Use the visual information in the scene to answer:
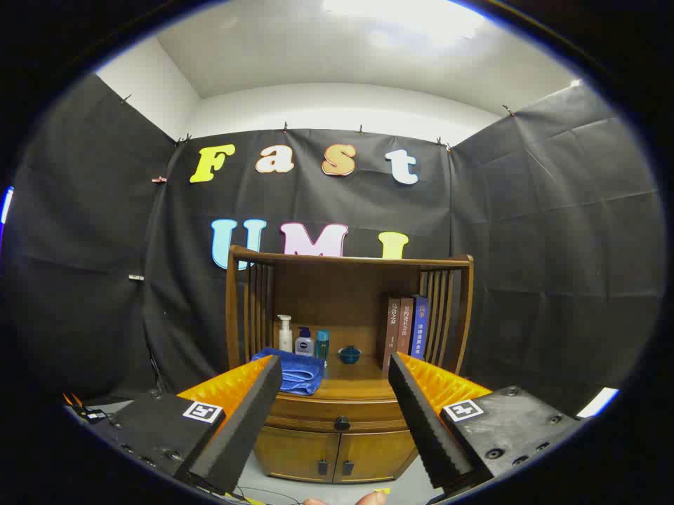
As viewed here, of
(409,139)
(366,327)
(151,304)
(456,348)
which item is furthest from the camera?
(409,139)

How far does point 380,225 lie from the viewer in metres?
1.196

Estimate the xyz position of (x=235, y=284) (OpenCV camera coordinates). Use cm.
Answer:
(-22.6, 8.0, 47.2)

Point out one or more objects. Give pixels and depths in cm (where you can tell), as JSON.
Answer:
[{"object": "white pump bottle", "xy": [285, 334], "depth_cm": 64.5}, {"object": "small teal bowl", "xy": [349, 353], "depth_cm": 65.5}, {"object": "countertop", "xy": [360, 386], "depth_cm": 49.4}, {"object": "wooden cabinet", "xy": [339, 449]}, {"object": "folded blue towel", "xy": [297, 371], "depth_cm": 47.4}]

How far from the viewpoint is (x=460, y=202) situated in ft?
3.940

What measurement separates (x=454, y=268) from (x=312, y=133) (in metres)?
1.329

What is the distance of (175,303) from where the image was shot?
3.420 ft

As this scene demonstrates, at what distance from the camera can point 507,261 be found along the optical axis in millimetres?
838

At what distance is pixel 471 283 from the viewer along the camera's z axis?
1.471 ft

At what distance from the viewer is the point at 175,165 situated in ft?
3.950

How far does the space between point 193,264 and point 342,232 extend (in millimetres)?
845

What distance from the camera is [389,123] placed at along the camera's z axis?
1.412 metres

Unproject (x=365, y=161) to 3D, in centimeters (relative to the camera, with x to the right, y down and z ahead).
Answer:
(17.1, -63.4, 128.8)

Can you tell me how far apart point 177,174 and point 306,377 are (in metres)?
1.564

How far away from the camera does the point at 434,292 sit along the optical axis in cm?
64.3

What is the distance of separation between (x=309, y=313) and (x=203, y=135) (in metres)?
1.667

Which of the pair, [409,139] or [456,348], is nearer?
[456,348]
